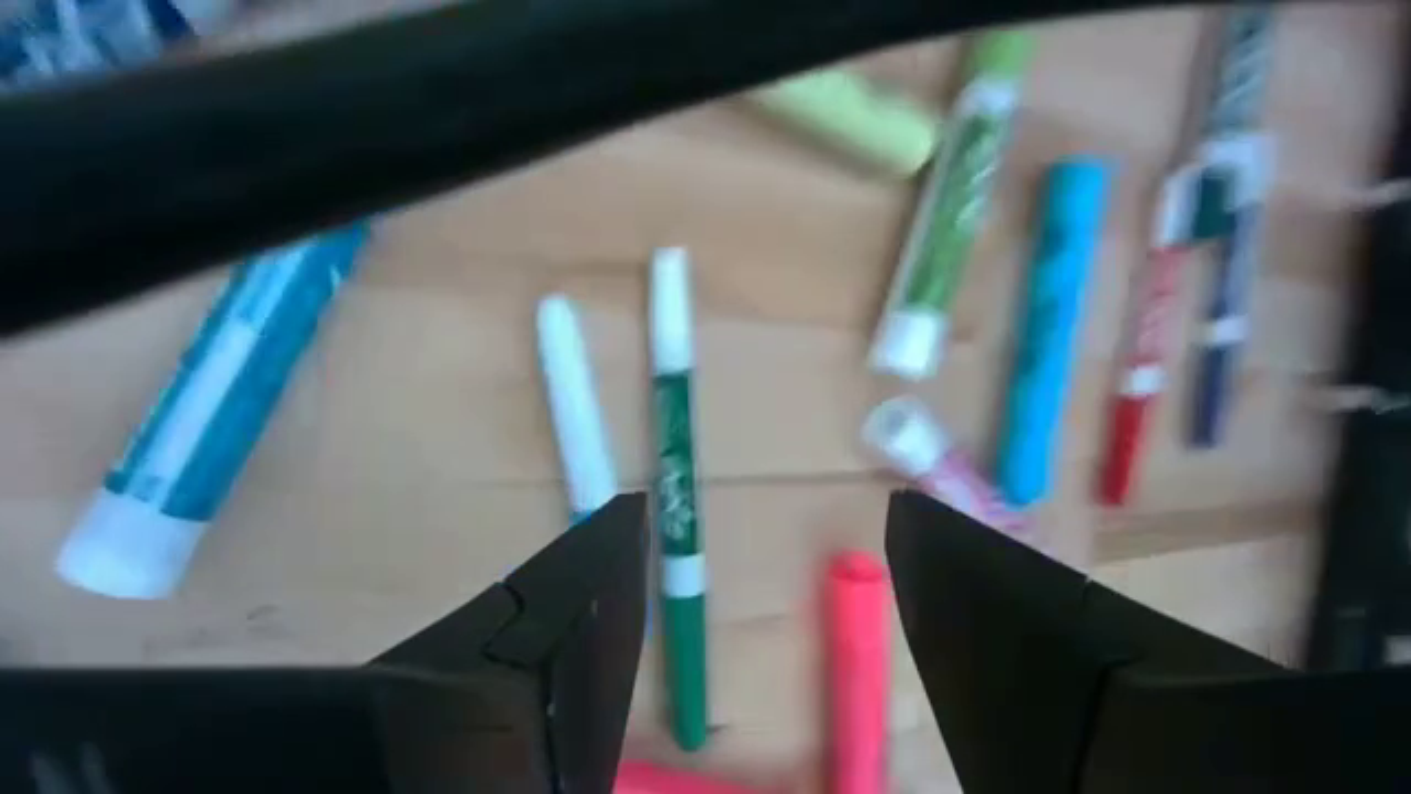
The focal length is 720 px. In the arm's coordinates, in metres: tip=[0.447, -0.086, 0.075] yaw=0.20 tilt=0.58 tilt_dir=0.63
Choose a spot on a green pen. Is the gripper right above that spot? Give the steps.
Green pen: at (677, 519)
Going straight down, the gripper lands at: (593, 453)
Gap right in the image ≈ 0.023 m
Gap up in the image ≈ -0.020 m
Image right, in the arm's axes = (cos(yaw), sin(yaw)) = (cos(0.20), sin(0.20)) = (0.980, 0.199)
Image up, in the arm's axes = (-sin(yaw), cos(yaw)) = (-0.199, 0.980)
Move = gap right · image right + gap up · image up = 0.023 · (0.980, 0.199) + (-0.020) · (-0.199, 0.980) = (0.027, -0.015) m
New position = tip + move = (0.447, -0.086) + (0.027, -0.015) = (0.474, -0.101) m
Distance to move = √(0.027² + (-0.015)²) = 0.031 m
Lined up (within 0.02 m)? 0.031 ≥ 0.02, so no
